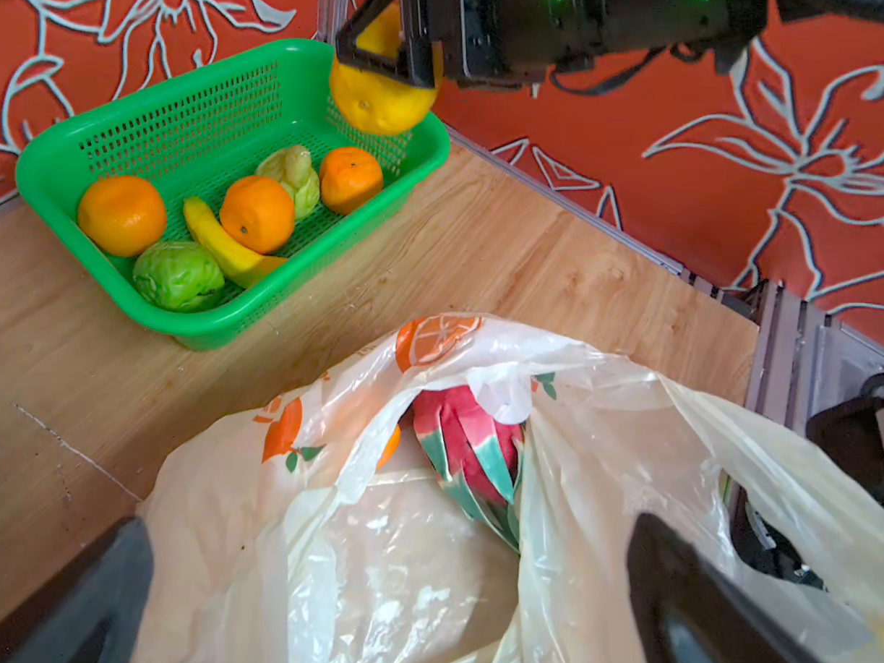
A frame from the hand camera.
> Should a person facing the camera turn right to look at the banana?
yes
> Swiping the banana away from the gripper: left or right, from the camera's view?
left
